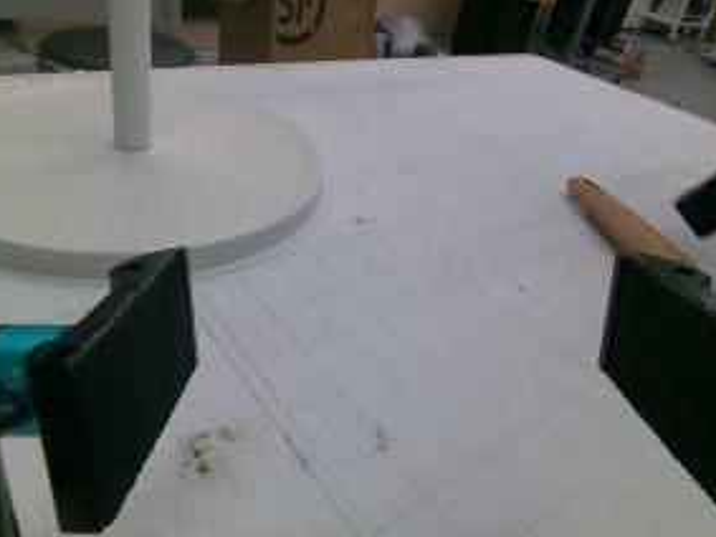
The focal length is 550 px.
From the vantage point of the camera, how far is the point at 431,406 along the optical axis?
0.646 feet

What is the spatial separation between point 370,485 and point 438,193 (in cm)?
20.8

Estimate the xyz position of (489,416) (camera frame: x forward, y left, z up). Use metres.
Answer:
(0.198, -0.047, -0.053)

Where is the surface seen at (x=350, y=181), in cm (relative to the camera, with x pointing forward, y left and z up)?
(32.9, 0.5, 5.2)

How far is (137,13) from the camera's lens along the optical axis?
25.4 centimetres

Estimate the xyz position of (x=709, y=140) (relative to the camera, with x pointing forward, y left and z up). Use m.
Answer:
(0.537, -0.343, 0.125)

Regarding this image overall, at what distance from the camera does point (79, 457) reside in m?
0.066

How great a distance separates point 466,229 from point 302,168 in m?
0.098

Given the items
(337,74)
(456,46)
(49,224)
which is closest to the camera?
(49,224)

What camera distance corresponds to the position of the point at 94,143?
0.289 m

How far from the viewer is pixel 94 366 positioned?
6.7 cm

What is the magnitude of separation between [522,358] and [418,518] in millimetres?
89

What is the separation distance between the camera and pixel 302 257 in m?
0.257

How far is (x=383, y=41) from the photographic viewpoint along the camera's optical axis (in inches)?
91.40

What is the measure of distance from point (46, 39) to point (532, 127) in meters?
1.030

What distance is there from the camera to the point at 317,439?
17.7 cm

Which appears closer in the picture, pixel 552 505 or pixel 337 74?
pixel 552 505

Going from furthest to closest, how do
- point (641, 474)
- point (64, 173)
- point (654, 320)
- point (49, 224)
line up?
1. point (64, 173)
2. point (49, 224)
3. point (641, 474)
4. point (654, 320)

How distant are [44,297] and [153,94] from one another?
0.644 ft

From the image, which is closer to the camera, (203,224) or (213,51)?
(203,224)

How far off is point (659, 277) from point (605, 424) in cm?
13.5

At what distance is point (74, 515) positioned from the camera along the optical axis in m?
0.068

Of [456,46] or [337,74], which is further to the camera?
[456,46]
